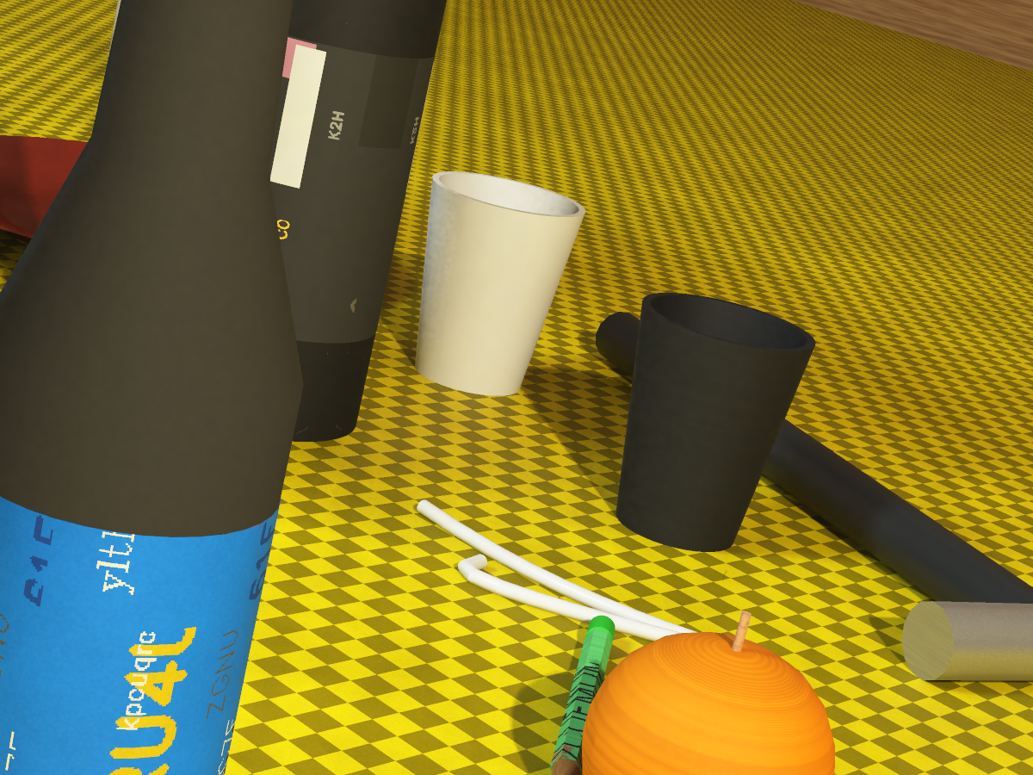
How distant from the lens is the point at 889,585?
0.77m

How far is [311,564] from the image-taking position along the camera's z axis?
0.67m

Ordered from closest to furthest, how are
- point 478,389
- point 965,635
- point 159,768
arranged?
point 159,768, point 965,635, point 478,389

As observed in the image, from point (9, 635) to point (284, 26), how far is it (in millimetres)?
119

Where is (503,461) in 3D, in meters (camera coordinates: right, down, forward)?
(-0.005, 0.029, 0.811)

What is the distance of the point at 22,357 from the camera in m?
0.35

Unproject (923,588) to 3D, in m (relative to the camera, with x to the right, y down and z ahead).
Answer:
(0.151, 0.075, 0.762)

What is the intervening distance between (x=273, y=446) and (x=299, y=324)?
1.289ft

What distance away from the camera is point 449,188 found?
2.966 feet

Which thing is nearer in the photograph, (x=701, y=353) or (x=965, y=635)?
(x=965, y=635)

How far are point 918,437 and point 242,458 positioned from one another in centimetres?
66.8

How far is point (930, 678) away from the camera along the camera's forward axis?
0.69 metres

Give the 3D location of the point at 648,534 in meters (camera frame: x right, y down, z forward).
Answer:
(0.049, 0.055, 0.761)

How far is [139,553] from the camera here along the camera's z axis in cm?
35.9

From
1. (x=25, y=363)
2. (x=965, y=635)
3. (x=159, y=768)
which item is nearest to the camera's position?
(x=25, y=363)

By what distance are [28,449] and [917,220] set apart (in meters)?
1.32

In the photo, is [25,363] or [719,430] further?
[719,430]

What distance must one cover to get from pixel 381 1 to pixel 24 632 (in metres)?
0.41

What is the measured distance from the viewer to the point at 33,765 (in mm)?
370

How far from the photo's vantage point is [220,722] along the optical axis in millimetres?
388

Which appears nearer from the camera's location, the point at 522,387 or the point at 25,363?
the point at 25,363

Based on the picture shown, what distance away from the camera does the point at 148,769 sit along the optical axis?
0.38m

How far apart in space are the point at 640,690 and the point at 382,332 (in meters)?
0.46
